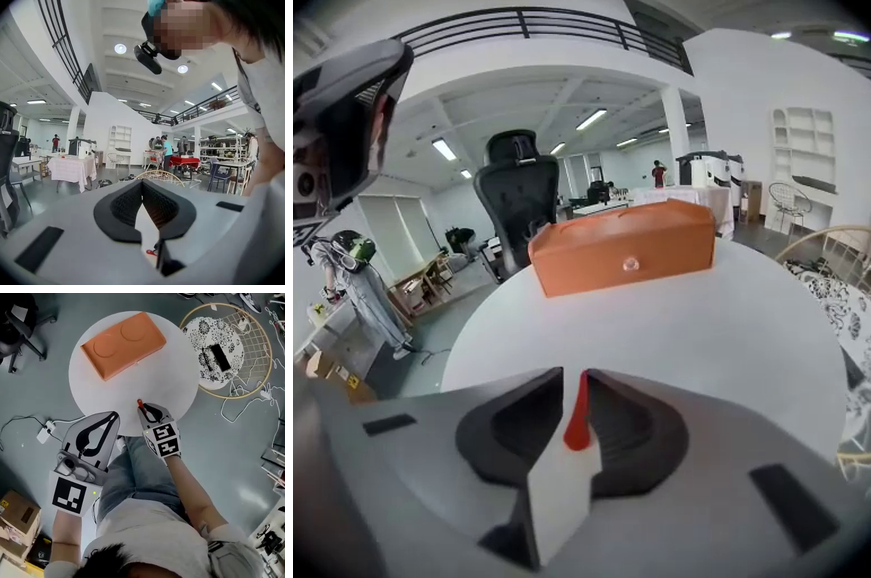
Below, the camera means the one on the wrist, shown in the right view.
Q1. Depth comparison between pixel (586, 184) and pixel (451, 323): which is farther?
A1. pixel (586, 184)

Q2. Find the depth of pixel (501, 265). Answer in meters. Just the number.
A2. 1.12

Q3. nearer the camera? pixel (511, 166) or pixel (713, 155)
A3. pixel (511, 166)

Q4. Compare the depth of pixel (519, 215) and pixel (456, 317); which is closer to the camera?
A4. pixel (519, 215)

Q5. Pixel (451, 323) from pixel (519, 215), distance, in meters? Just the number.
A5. 1.93

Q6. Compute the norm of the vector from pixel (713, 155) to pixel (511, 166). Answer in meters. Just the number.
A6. 2.56

